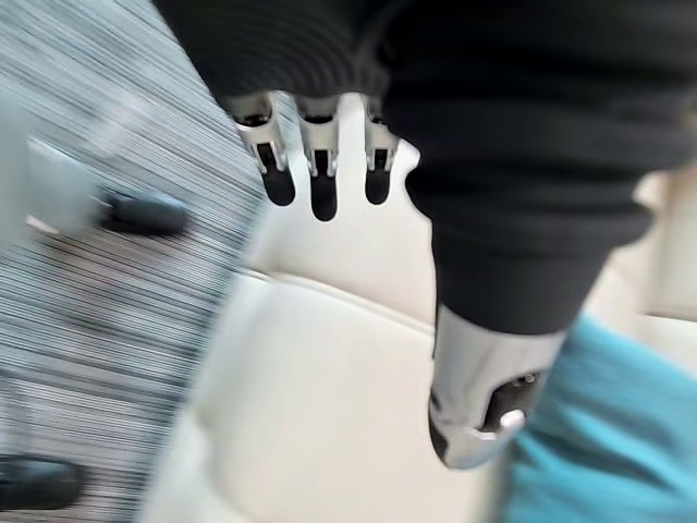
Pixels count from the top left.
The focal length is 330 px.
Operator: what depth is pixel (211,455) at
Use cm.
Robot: 34.3 centimetres.
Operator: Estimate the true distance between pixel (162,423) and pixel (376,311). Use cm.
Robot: 46.4 centimetres.
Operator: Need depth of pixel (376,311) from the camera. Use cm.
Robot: 28.5 centimetres.
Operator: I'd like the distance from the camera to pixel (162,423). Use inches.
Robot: 20.8 inches.
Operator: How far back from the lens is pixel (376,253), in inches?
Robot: 11.7 inches.
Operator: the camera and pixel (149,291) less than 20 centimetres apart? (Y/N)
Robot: N.
